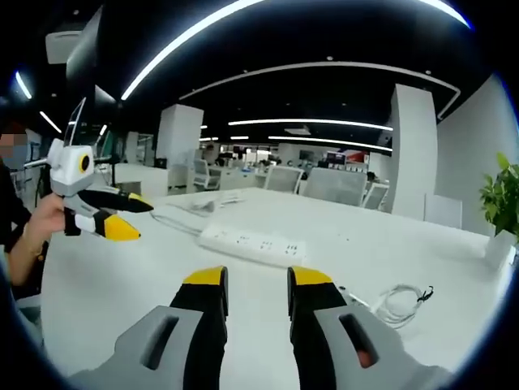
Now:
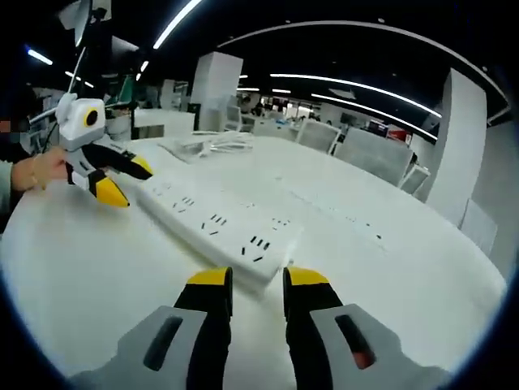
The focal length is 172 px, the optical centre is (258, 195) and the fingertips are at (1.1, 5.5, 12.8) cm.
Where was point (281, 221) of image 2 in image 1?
[291, 245]
